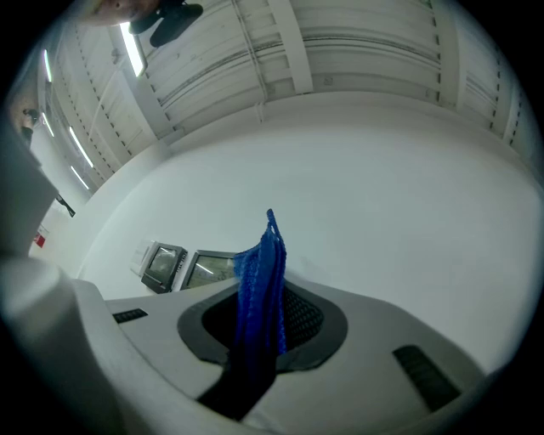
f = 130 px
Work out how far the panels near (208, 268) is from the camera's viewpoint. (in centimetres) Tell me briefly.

The panels near (208, 268) is at a depth of 14.7 cm.

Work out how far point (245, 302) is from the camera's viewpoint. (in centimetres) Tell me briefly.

Point (245, 302) is at a depth of 7.2 cm.

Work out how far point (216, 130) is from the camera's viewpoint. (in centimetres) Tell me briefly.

Point (216, 130) is at a depth of 103.9 cm.

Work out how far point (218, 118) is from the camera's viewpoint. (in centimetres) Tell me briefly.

Point (218, 118) is at a depth of 131.0 cm.

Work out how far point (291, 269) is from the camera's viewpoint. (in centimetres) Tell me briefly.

Point (291, 269) is at a depth of 12.6 cm.

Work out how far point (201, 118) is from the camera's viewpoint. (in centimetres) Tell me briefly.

Point (201, 118) is at a depth of 131.4 cm.

